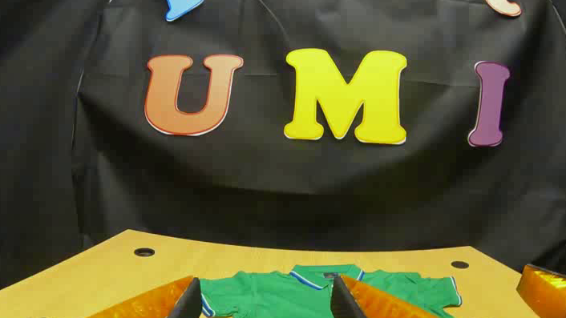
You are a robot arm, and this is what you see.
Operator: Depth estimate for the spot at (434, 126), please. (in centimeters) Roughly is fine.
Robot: 61
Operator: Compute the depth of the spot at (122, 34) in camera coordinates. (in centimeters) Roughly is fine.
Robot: 67
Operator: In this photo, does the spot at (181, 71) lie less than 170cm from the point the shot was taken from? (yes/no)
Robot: Yes.
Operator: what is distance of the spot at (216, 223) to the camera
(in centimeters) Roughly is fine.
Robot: 72
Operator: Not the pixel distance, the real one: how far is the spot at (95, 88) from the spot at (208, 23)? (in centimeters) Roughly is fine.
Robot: 46
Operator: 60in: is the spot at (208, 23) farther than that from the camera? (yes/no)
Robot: No.
